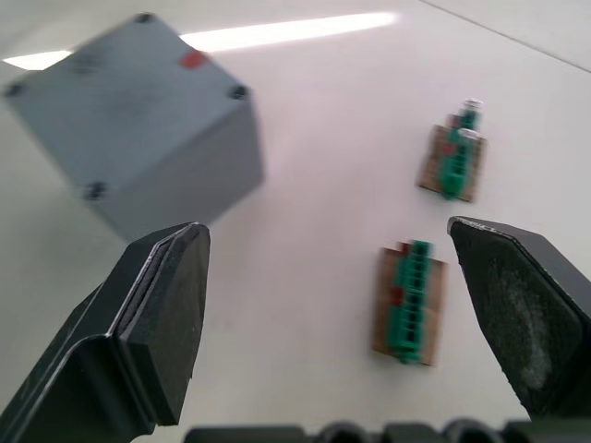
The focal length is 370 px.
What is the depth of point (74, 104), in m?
0.133
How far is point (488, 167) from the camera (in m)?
0.184
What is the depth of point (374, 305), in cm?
15.0
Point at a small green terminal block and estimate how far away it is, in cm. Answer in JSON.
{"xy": [409, 283], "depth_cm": 14.5}
